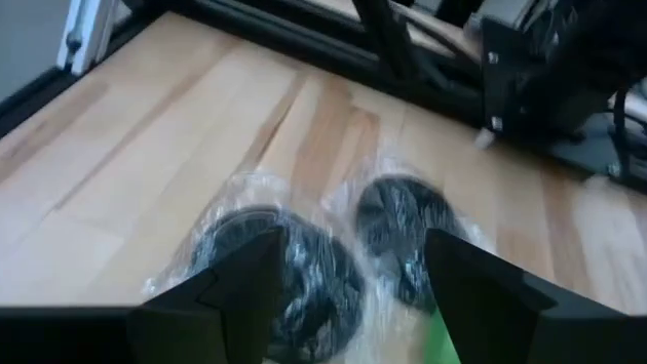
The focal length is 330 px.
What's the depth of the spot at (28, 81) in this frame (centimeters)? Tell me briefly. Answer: The spot at (28, 81) sits about 23.1 cm away.
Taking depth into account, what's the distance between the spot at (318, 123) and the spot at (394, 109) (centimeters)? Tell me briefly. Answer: About 8.1 cm.
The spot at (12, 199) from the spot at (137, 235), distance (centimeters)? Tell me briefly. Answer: I'd say 7.1 cm.
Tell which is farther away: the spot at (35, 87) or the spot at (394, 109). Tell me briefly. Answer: Looks like the spot at (394, 109).
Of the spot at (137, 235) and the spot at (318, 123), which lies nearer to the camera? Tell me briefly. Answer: Closer: the spot at (137, 235)
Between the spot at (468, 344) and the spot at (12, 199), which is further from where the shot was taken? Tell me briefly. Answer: The spot at (12, 199) is the farther one.
